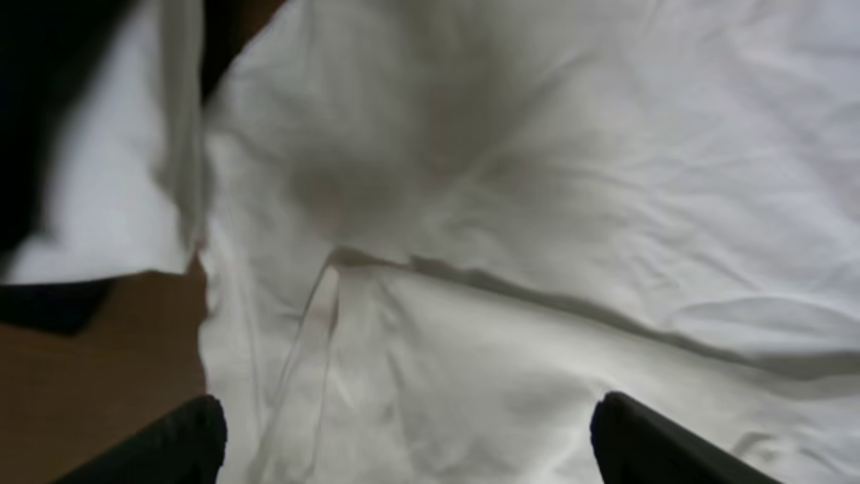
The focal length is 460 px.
Along the gripper's forward direction, how far do the fingertips have left to the white fabric at pixel (584, 153), in meters?
0.14 m
To aim at the white fabric at pixel (584, 153), where should the TCP go, across and up or down, in meters?
right 0.08 m, up 0.02 m
